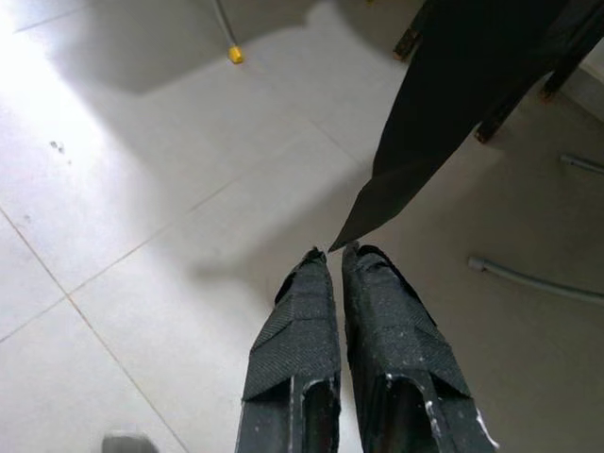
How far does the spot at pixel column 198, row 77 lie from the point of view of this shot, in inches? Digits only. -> 34.1
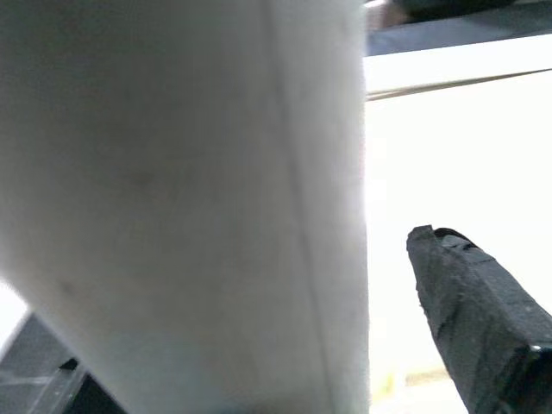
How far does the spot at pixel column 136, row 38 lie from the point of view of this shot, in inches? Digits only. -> 1.4
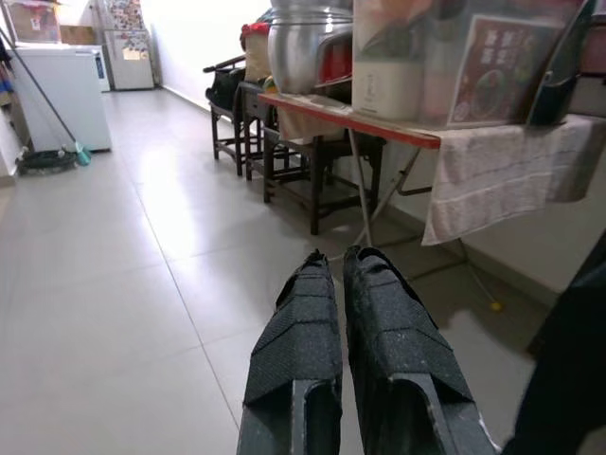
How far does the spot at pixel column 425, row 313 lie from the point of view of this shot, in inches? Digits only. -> 3.0
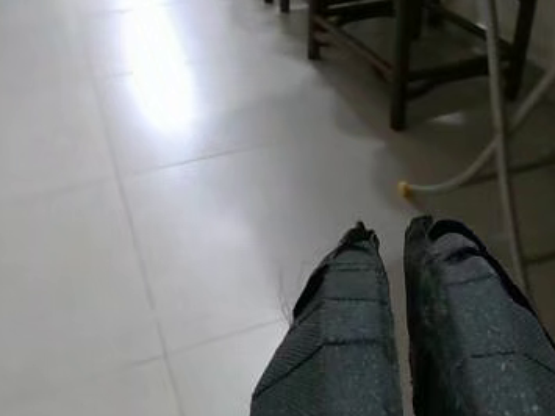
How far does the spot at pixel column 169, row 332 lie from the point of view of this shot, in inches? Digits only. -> 44.9
